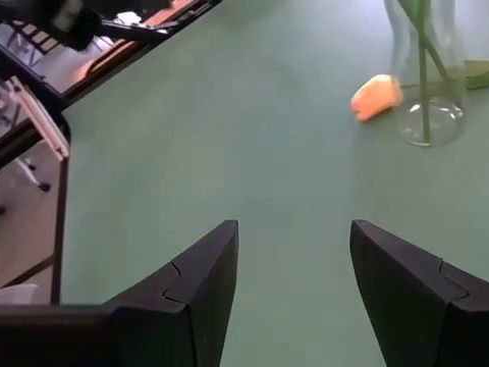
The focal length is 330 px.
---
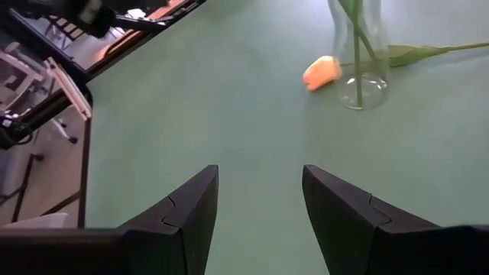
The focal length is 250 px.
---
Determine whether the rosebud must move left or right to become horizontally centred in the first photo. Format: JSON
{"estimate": "left"}

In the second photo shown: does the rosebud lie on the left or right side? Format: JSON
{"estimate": "right"}

